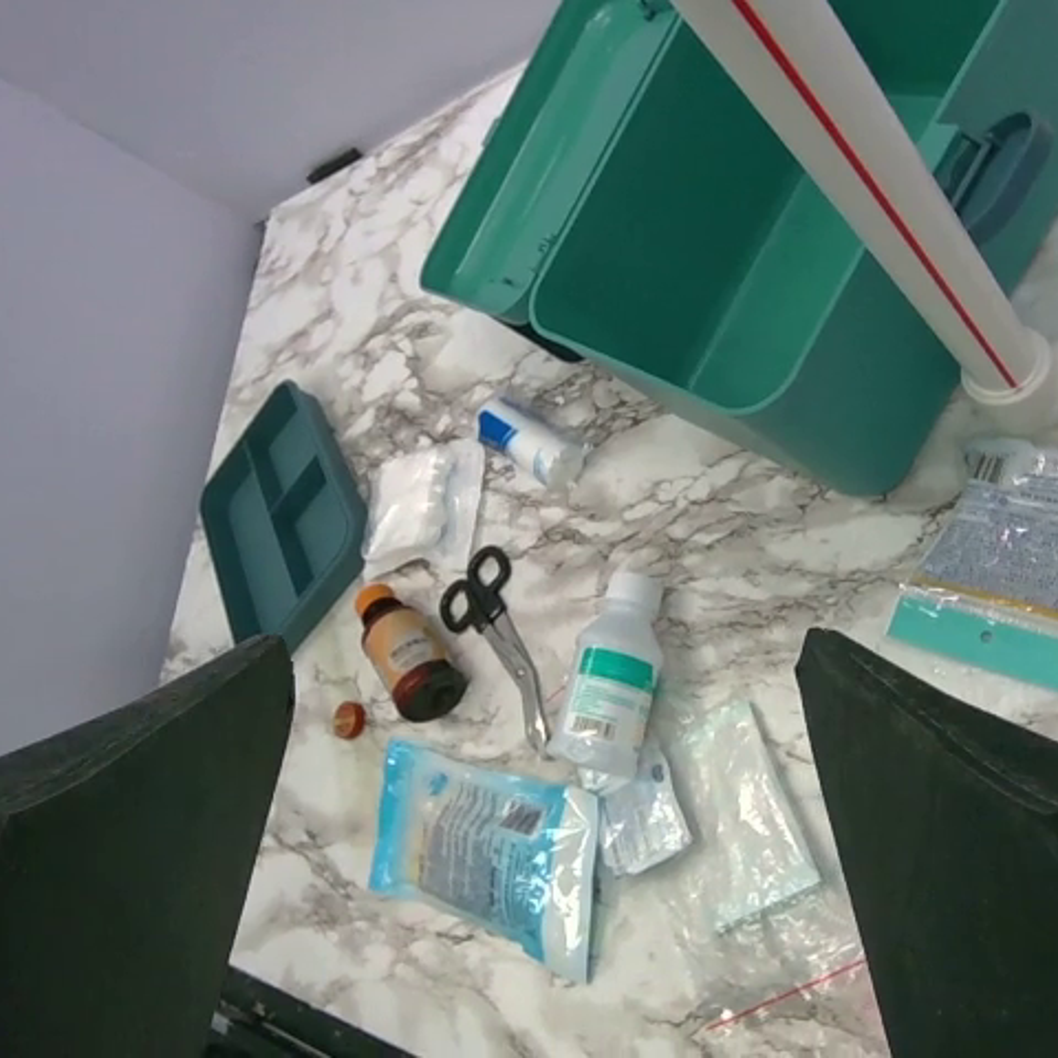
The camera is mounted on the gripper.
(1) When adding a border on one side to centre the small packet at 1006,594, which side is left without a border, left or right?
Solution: left
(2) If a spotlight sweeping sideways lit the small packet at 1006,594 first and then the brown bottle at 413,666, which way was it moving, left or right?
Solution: left
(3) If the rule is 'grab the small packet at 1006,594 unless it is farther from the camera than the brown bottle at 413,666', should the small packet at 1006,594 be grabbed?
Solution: yes
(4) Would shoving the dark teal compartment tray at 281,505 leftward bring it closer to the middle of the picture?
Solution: no
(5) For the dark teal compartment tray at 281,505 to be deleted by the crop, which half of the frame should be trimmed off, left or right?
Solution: left
